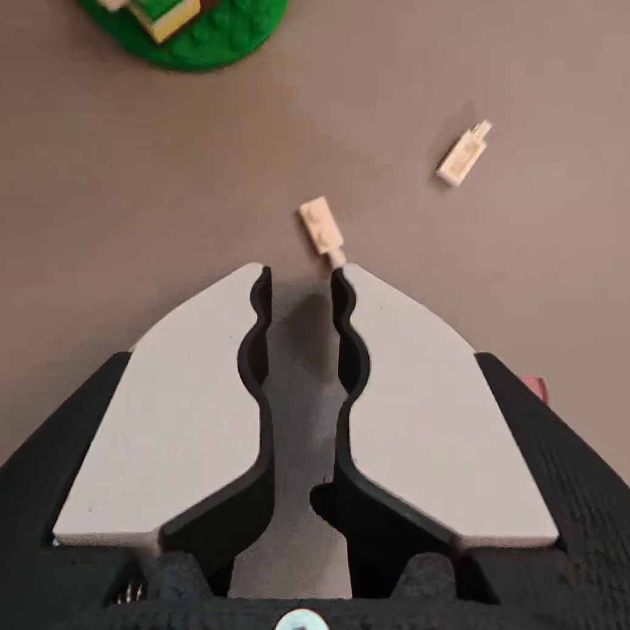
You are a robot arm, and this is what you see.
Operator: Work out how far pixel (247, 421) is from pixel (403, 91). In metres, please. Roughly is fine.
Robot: 0.12 metres.
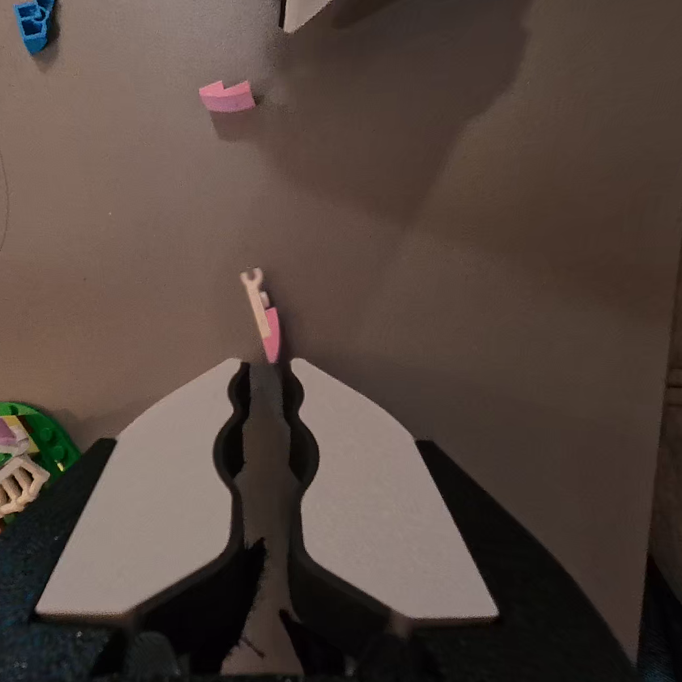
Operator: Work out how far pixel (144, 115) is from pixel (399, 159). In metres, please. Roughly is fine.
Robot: 0.09 metres.
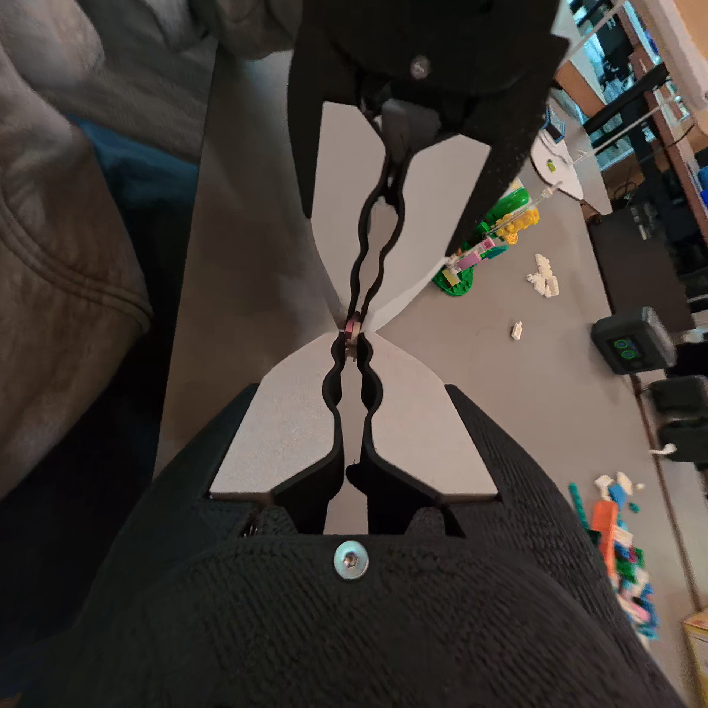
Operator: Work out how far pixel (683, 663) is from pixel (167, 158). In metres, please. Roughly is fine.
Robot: 0.75 metres.
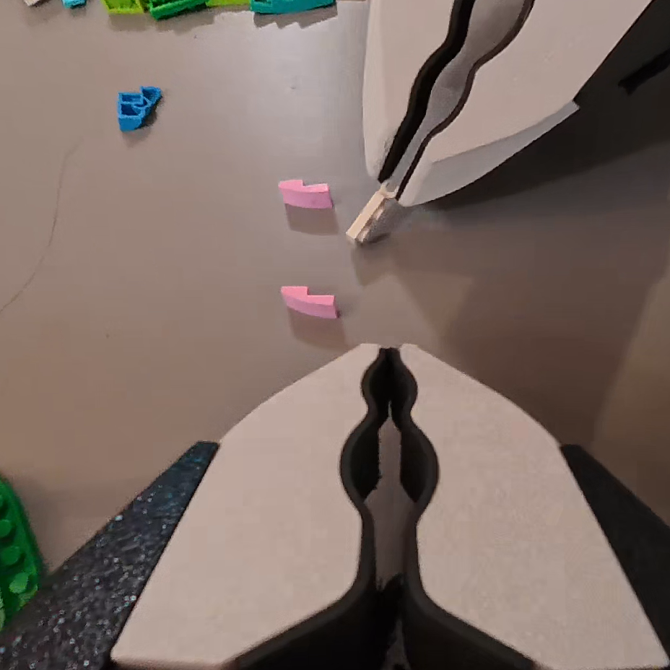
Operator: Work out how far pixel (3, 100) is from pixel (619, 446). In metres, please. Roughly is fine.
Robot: 0.26 metres.
